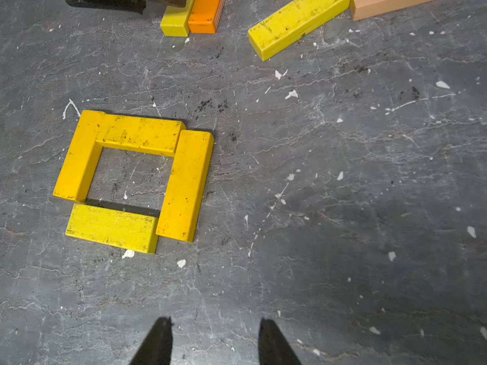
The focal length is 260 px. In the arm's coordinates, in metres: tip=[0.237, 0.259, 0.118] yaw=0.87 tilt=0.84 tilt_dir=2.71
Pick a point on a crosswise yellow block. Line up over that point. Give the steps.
Crosswise yellow block: at (186, 185)
Going straight down, the gripper lands at: (258, 304)
Error right in the picture: about -0.055 m
Error up in the picture: about 0.086 m
Picture right, in the arm's axes = (cos(yaw), sin(yaw)) = (cos(0.87), sin(0.87)) = (0.645, 0.764)
Picture up, in the arm's axes = (-sin(yaw), cos(yaw)) = (-0.764, 0.645)
Move = error right * picture right + error up * picture up = -0.055 * (0.645, 0.764) + 0.086 * (-0.764, 0.645) = (-0.101, 0.013) m
Target = tip + move = (0.237, 0.259) + (-0.101, 0.013) = (0.136, 0.272) m
Distance to move = sqrt((-0.101)^2 + 0.013^2) = 0.102 m
Lined up before the move (within 0.02 m)? 0.102 >= 0.02, so no
